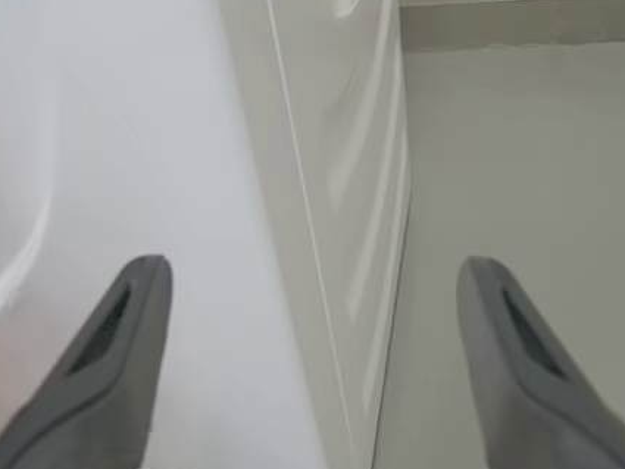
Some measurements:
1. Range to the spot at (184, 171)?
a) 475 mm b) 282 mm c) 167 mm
b
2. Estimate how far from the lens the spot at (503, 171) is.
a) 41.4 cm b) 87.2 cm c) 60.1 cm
b
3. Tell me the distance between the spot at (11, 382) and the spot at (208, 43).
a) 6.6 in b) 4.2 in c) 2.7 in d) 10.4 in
d
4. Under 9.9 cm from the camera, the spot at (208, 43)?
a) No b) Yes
a
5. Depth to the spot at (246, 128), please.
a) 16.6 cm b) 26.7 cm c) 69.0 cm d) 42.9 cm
b
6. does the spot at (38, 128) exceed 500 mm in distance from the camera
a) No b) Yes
a
